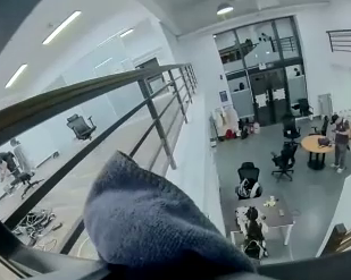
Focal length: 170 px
Question: Need depth of pixel (111, 98) from the camera. Use feet. Answer in JSON.
Answer: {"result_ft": 18.0}

Question: How far would I have to move to get from pixel (111, 98) to pixel (232, 171) in a straight line (feet)? Answer in JSON.
Answer: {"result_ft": 16.8}

Question: Depth reading at pixel (254, 83) (feet)? Answer in JSON.
Answer: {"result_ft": 28.1}

